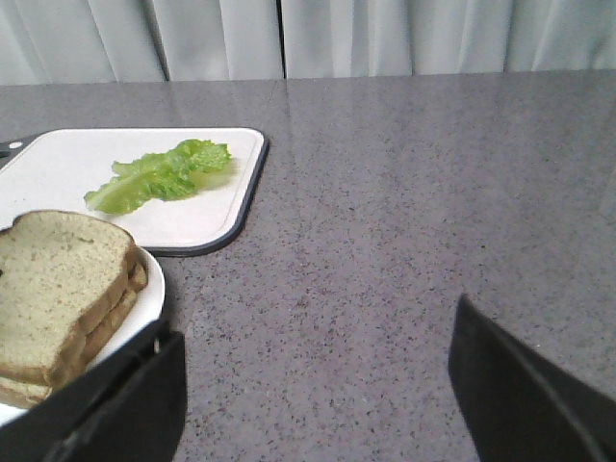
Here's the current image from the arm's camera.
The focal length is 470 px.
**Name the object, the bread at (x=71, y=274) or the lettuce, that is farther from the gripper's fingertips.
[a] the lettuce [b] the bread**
[a]

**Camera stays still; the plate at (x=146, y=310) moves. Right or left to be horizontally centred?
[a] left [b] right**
[b]

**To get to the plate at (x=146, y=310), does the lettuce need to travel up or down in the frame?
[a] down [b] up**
[a]

